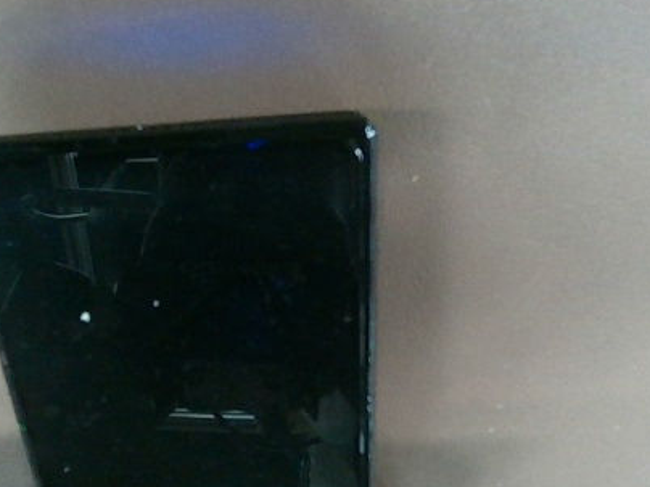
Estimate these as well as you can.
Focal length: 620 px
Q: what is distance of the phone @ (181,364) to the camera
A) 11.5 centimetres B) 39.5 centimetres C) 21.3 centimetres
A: A) 11.5 centimetres
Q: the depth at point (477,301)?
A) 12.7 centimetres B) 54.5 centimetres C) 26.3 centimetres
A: A) 12.7 centimetres
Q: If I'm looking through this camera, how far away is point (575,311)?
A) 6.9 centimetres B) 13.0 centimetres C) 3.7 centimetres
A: B) 13.0 centimetres
